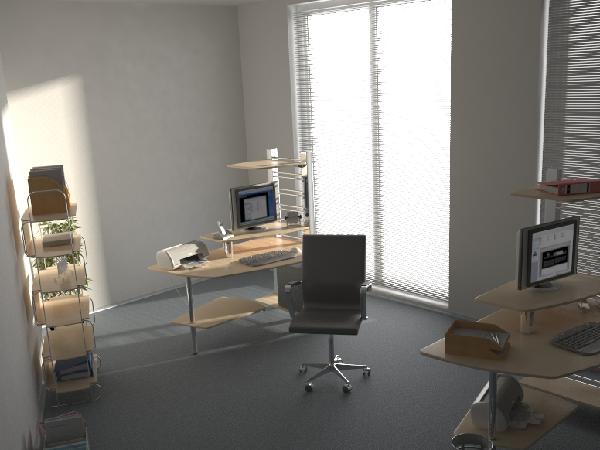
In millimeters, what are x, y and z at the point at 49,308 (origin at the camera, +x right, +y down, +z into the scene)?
(-1878, 624, 5119)

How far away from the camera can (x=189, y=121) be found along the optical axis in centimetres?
746

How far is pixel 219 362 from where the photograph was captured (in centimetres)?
555

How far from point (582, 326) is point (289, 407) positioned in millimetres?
1995

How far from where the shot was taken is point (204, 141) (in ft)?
25.0

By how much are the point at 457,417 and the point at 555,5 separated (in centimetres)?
314

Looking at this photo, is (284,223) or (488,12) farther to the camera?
(284,223)

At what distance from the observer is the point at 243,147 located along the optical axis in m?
8.03

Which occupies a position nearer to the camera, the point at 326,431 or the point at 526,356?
the point at 526,356

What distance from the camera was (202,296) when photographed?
7.26 m

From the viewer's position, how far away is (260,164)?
6.15 m

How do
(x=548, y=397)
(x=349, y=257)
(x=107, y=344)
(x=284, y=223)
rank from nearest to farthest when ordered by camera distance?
1. (x=548, y=397)
2. (x=349, y=257)
3. (x=107, y=344)
4. (x=284, y=223)

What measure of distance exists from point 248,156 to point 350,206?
160cm

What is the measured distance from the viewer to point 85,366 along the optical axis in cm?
505

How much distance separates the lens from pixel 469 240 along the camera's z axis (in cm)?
607

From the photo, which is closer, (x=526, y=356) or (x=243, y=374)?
(x=526, y=356)

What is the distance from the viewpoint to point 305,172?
6.18 meters

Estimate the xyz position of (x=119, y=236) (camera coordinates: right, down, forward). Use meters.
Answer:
(-1.85, 0.12, 7.03)

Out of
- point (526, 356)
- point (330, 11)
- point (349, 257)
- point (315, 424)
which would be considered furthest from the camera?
point (330, 11)

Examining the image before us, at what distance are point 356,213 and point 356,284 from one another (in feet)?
6.67

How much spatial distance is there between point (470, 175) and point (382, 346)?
1.66m

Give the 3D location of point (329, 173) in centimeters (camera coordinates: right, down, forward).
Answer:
(31, -54, 725)

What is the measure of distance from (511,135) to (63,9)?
163 inches
